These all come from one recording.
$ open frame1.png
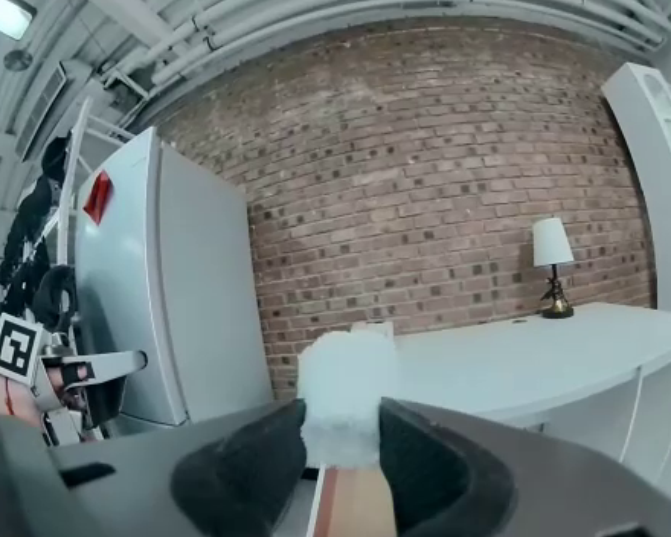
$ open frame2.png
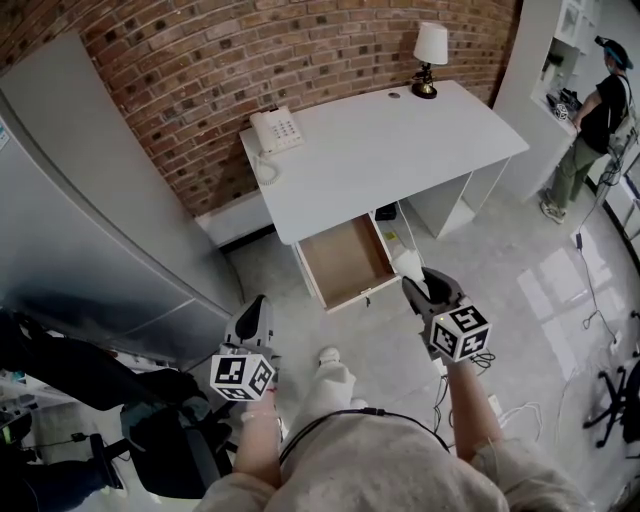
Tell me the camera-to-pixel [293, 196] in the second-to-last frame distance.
41.8 inches.

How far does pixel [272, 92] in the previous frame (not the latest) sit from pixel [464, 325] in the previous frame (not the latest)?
61.1 inches.

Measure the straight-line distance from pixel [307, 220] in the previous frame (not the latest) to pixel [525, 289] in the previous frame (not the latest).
39.9 inches.

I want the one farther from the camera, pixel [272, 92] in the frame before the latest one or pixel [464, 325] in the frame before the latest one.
Pixel [272, 92] in the frame before the latest one.

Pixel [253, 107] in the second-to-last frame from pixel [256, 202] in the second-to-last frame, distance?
23.4 inches.

